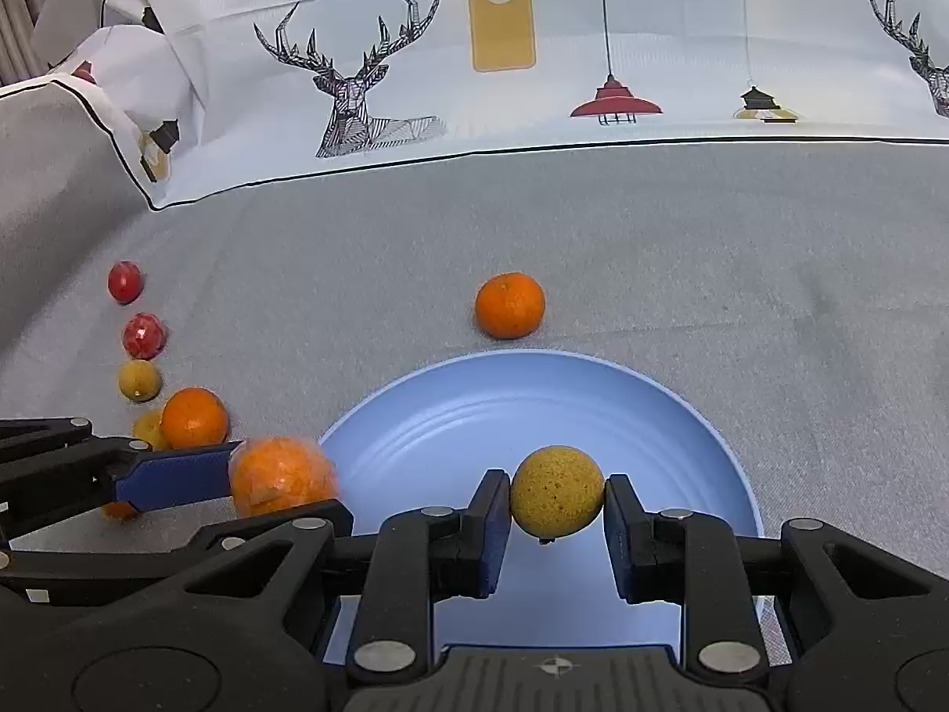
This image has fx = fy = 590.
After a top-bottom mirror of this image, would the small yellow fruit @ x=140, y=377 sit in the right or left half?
left
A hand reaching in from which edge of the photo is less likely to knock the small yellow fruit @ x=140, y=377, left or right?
right
